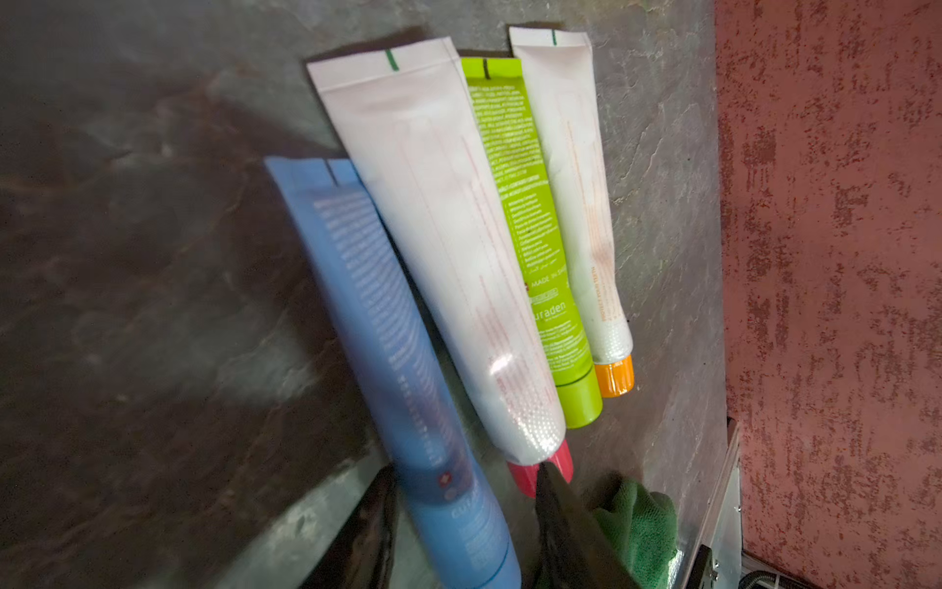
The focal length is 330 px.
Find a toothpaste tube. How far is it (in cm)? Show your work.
Position in the image: (495, 76)
Edge pixels: (489, 59), (585, 424)
Apparent size = sqrt((585 - 489)^2 + (424 - 59)^2) = 377 px
Real size ≈ 15.0 cm
Distance = focal length * real size / apparent size = 330 * 15.0 / 377 = 13.1 cm
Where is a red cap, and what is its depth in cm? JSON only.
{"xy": [525, 473], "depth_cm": 13.3}
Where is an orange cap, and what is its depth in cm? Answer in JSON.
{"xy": [616, 375], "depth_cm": 17.1}
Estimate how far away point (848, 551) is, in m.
0.494
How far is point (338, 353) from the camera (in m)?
0.101
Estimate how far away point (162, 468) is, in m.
0.075
